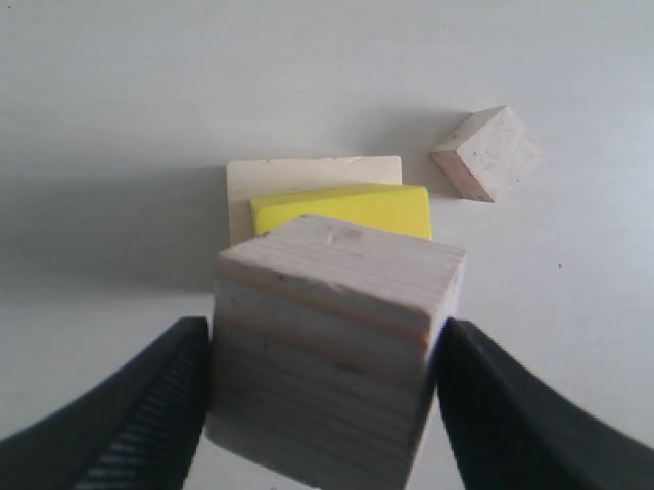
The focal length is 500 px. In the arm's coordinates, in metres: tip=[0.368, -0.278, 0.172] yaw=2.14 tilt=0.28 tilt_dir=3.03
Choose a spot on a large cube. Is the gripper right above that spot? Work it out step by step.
Large cube: at (332, 306)
Where the gripper would land: (331, 355)
Gap right in the picture ≈ -0.004 m
Gap up in the picture ≈ 0.018 m
Picture right, in the arm's axes = (cos(yaw), sin(yaw)) = (cos(2.14), sin(2.14)) = (-0.539, 0.842)
Picture up, in the arm's axes = (-sin(yaw), cos(yaw)) = (-0.842, -0.539)
Move = gap right · picture right + gap up · picture up = -0.004 · (-0.539, 0.842) + 0.018 · (-0.842, -0.539) = (-0.013, -0.013) m
New position = tip + move = (0.368, -0.278) + (-0.013, -0.013) = (0.355, -0.291) m
Distance to move = √((-0.013)² + (-0.013)²) = 0.018 m
Lined up (within 0.02 m)? 0.018 < 0.02, so yes
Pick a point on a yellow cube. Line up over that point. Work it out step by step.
Yellow cube: at (382, 206)
Where the gripper would land: (331, 355)
Gap right in the picture ≈ 0.028 m
Gap up in the picture ≈ 0.029 m
Picture right, in the arm's axes = (cos(yaw), sin(yaw)) = (cos(2.14), sin(2.14)) = (-0.539, 0.842)
Picture up, in the arm's axes = (-sin(yaw), cos(yaw)) = (-0.842, -0.539)
Move = gap right · picture right + gap up · picture up = 0.028 · (-0.539, 0.842) + 0.029 · (-0.842, -0.539) = (-0.040, 0.008) m
New position = tip + move = (0.368, -0.278) + (-0.040, 0.008) = (0.328, -0.270) m
Distance to move = √((-0.040)² + 0.008²) = 0.041 m
Already lined up (within 0.02 m)? 0.041 ≥ 0.02, so no
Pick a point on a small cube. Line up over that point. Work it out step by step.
Small cube: at (488, 153)
Where the gripper would land: (331, 355)
Gap right in the picture ≈ 0.117 m
Gap up in the picture ≈ 0.046 m
Picture right, in the arm's axes = (cos(yaw), sin(yaw)) = (cos(2.14), sin(2.14)) = (-0.539, 0.842)
Picture up, in the arm's axes = (-sin(yaw), cos(yaw)) = (-0.842, -0.539)
Move = gap right · picture right + gap up · picture up = 0.117 · (-0.539, 0.842) + 0.046 · (-0.842, -0.539) = (-0.102, 0.074) m
New position = tip + move = (0.368, -0.278) + (-0.102, 0.074) = (0.266, -0.204) m
Distance to move = √((-0.102)² + 0.074²) = 0.126 m
Already lined up (within 0.02 m)? 0.126 ≥ 0.02, so no
